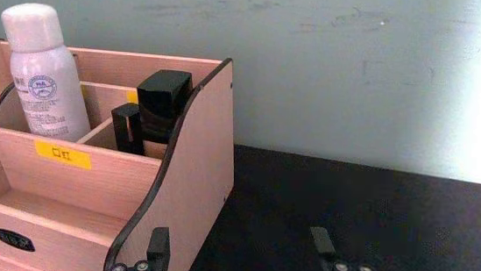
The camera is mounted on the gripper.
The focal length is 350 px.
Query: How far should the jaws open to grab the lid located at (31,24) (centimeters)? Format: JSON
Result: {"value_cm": 3.5}
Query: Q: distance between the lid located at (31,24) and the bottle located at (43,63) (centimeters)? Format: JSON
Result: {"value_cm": 2.7}
